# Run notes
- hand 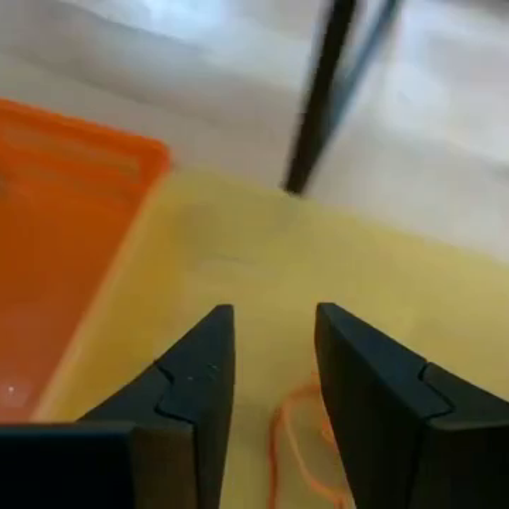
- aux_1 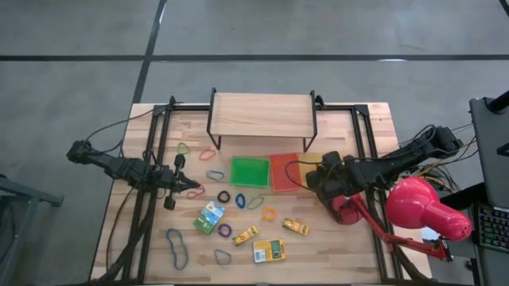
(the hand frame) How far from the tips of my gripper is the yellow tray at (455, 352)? 14.2 cm
